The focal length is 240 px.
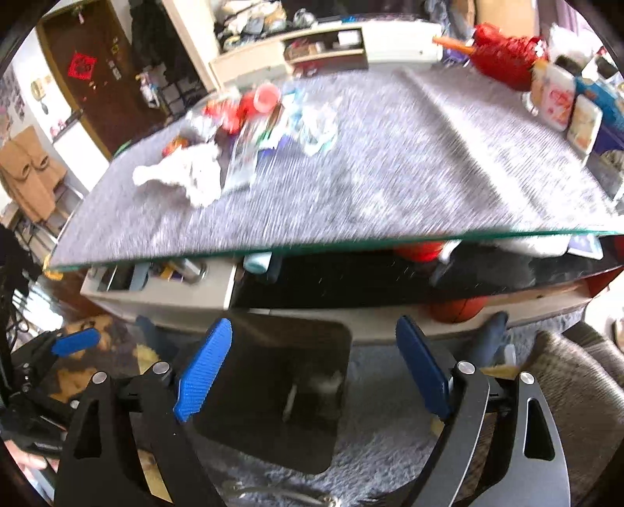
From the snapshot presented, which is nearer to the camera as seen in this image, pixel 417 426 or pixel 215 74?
pixel 417 426

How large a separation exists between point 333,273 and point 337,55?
157.8 cm

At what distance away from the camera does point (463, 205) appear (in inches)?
5.62

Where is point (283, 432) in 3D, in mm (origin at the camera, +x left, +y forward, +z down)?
(33, 222, 202)

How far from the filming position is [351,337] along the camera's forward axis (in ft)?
0.878

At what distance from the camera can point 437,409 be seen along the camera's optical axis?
5.8 cm

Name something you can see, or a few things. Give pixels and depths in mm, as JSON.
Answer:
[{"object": "basketball", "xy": [456, 310], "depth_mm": 318}]

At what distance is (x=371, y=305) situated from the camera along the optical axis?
0.303 m

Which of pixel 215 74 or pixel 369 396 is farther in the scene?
pixel 215 74

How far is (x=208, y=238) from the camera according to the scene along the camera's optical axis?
182mm

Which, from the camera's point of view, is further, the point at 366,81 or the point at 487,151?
the point at 366,81

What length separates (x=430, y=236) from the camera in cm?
13.9

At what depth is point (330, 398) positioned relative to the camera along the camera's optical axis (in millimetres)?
235

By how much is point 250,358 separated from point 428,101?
40.3cm

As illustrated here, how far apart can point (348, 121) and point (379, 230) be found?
164 mm

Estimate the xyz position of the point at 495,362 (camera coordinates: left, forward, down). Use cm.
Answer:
(-36.6, 34.0, 21.1)

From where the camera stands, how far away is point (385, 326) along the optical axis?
0.428 meters

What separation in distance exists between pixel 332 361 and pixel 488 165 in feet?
0.845
